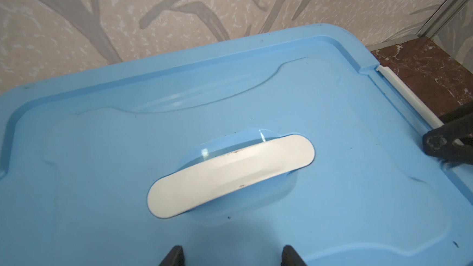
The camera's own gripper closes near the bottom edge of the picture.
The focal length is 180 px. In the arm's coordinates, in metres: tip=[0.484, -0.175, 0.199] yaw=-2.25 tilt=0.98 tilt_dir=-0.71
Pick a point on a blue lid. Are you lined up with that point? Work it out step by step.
Blue lid: at (369, 187)
Spot straight below the gripper: (231, 258)
Error right in the image ≈ 0.092 m
Error up in the image ≈ 0.038 m
Image right, in the arm's axes = (cos(yaw), sin(yaw)) = (cos(-2.25), sin(-2.25)) = (-0.628, -0.778)
Image up, in the arm's axes = (-sin(yaw), cos(yaw)) = (0.778, -0.628)
Move = error right × image right + error up × image up = 0.092 × (-0.628, -0.778) + 0.038 × (0.778, -0.628) = (-0.028, -0.095) m
New position = tip + move = (0.484, -0.175) + (-0.028, -0.095) = (0.456, -0.270) m
Distance to move = √((-0.028)² + (-0.095)²) = 0.099 m
Lined up (within 0.02 m)? 0.099 ≥ 0.02, so no
